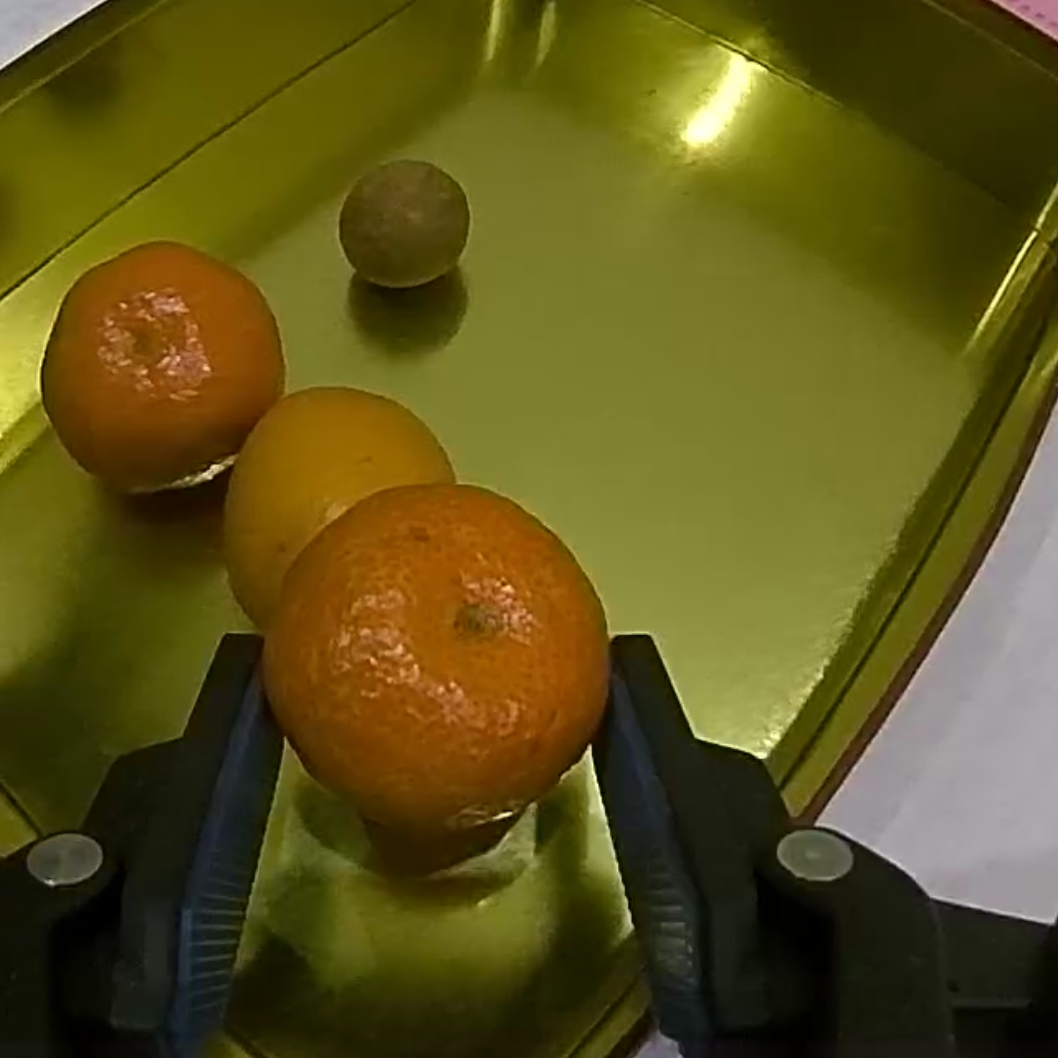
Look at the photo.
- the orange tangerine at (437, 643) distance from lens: 4 in
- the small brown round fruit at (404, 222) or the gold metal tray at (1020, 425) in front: the gold metal tray
